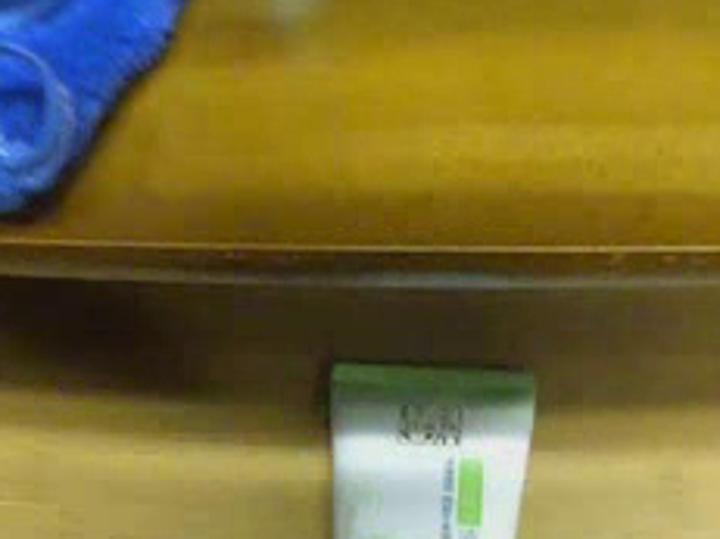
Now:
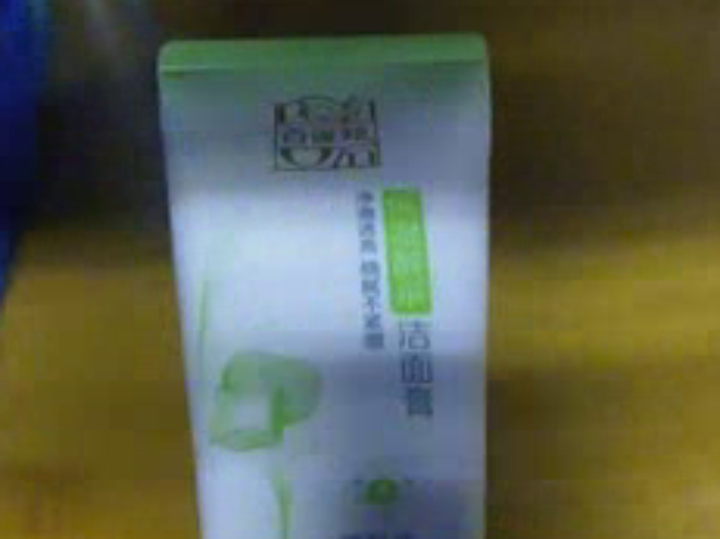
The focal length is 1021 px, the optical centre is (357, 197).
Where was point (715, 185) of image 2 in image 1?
out of view
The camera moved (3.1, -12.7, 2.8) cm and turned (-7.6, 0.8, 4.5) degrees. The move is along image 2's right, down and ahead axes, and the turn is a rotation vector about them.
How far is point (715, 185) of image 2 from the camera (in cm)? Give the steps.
Same point in image 1: out of view, so can't triangulate
Estimated depth: about 20.4 cm
